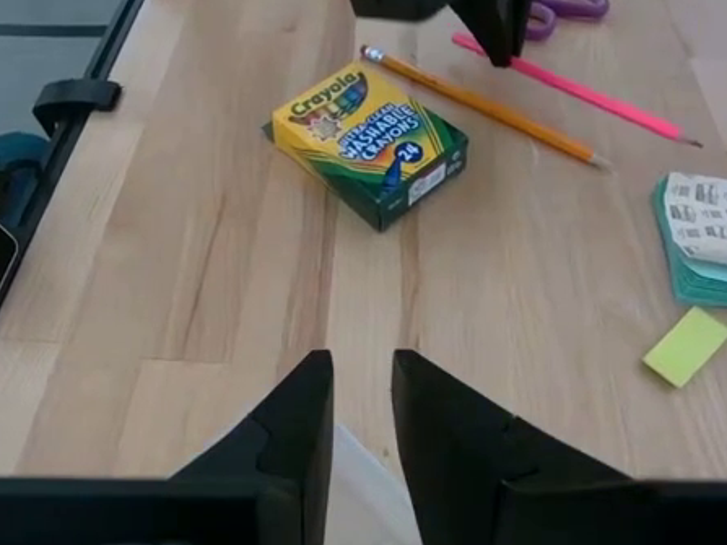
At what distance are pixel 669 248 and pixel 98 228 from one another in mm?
324

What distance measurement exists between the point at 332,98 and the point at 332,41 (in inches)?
3.93

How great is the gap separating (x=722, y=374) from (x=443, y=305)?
13.3 cm

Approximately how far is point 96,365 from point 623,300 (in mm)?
275

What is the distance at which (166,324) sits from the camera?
0.887 feet

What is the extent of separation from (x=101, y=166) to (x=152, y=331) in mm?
133

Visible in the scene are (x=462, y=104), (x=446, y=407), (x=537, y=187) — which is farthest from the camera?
(x=462, y=104)

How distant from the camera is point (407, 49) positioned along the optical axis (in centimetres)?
39.6

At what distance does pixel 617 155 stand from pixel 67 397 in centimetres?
34.5

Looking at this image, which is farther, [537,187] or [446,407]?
[537,187]

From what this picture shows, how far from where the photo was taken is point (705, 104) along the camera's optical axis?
0.37 metres

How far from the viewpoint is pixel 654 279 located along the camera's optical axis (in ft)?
0.96

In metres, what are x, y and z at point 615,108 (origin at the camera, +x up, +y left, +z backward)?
(0.108, -0.164, -0.363)

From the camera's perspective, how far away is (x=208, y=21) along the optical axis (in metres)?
0.42

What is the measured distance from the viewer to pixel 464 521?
7.0cm

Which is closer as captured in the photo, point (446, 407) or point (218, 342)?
point (446, 407)

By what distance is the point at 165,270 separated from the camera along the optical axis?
0.947 ft

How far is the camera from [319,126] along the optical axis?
315 mm

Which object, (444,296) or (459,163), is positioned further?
(459,163)

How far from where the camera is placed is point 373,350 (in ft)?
0.87

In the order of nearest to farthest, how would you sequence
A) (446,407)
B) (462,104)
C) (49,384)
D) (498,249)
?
(446,407)
(49,384)
(498,249)
(462,104)

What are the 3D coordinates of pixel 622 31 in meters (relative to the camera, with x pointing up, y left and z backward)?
(0.177, -0.188, -0.408)

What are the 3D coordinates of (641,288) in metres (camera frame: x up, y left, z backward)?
(-0.009, -0.144, -0.290)
